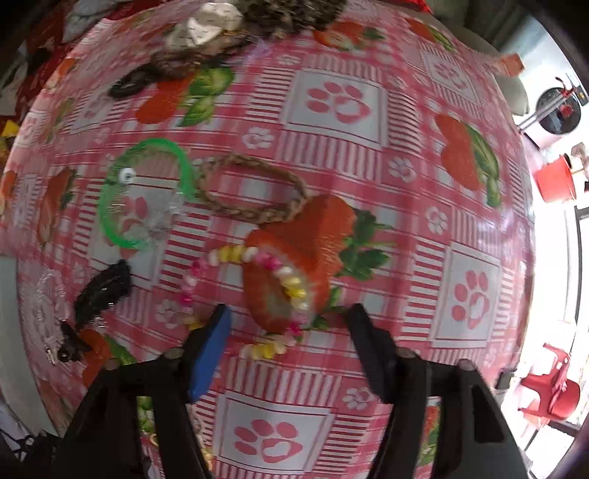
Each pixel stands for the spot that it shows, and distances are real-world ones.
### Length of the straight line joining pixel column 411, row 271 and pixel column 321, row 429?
11.9 cm

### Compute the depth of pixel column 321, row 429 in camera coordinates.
I'd say 11.5 cm.

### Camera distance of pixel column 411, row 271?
12.5 cm from the camera.

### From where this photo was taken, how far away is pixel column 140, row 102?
The depth is 13.9 cm.

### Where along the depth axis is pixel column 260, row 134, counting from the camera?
13.6 cm.

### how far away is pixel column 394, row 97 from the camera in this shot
Close to 13.9 cm.

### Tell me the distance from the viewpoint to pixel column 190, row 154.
About 13.4 cm.

